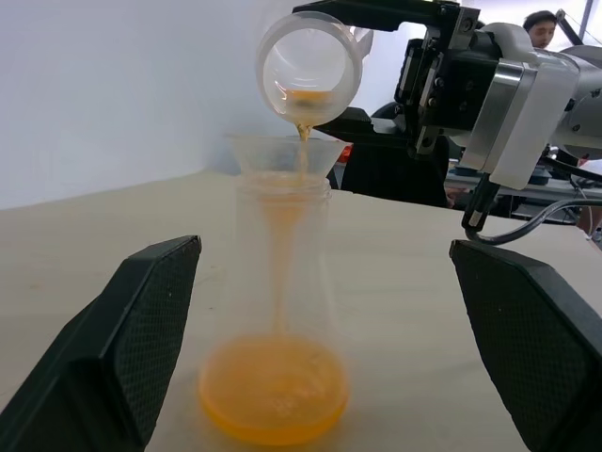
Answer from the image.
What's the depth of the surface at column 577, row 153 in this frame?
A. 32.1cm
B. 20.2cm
B
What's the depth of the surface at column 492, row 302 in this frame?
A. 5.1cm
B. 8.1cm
B
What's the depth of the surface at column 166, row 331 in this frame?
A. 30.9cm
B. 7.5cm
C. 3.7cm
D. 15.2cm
B
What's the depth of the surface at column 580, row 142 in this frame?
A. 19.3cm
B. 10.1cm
A
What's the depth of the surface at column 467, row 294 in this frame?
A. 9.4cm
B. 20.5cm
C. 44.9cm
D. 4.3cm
A
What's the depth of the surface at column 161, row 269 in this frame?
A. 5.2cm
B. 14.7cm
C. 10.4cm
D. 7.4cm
D
